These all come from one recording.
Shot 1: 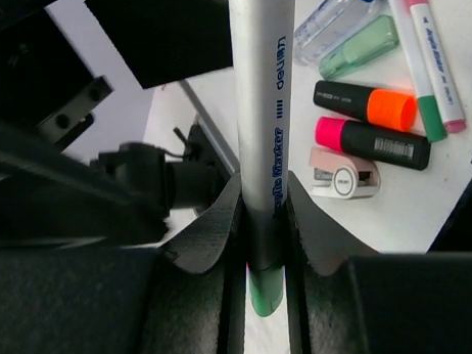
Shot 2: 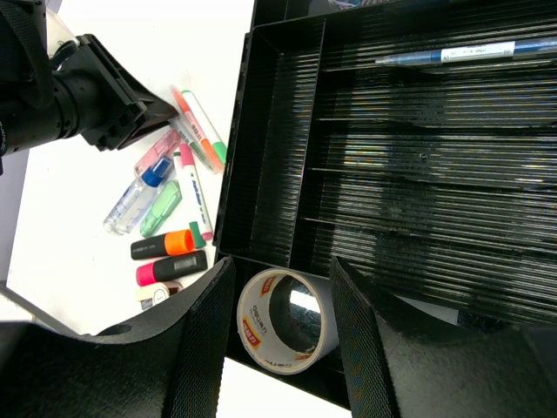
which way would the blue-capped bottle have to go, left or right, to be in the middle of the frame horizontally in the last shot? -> Right.
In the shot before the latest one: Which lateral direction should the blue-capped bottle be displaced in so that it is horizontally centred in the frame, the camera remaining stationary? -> Left.
